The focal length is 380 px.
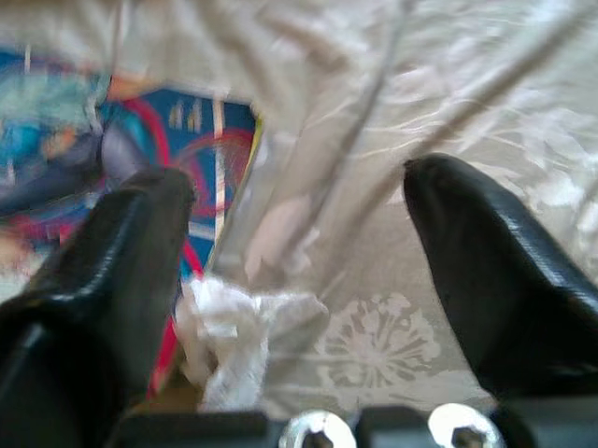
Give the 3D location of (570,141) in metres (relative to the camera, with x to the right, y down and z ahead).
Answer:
(0.154, -0.046, 0.210)

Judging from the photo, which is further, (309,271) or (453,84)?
(453,84)

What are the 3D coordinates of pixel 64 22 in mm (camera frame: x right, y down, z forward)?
(-142, -123, 228)

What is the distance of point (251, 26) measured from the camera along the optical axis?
0.230 meters

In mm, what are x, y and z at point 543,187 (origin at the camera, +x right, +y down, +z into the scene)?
(132, -19, 200)

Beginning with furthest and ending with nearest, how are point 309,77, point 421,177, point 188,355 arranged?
point 309,77
point 188,355
point 421,177

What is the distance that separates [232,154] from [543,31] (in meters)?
0.215

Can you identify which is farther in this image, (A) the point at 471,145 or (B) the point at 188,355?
(A) the point at 471,145

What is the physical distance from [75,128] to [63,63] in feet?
0.144

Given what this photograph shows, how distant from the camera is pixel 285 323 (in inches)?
6.78

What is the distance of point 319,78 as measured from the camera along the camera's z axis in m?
0.218

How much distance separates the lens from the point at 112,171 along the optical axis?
18.3 cm

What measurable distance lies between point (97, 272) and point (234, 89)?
17.8 cm

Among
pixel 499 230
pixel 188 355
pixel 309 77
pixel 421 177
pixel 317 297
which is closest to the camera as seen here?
pixel 499 230

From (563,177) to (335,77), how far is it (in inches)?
5.42

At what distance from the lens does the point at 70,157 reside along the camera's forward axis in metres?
0.185

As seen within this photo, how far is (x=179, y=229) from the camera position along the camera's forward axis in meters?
0.088

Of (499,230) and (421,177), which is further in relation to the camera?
(421,177)

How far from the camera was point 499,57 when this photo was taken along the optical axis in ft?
0.752

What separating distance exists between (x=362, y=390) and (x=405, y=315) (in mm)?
40

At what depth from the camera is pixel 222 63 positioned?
0.219 metres

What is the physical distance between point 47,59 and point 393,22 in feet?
0.671

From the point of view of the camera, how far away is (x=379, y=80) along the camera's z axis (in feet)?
0.722
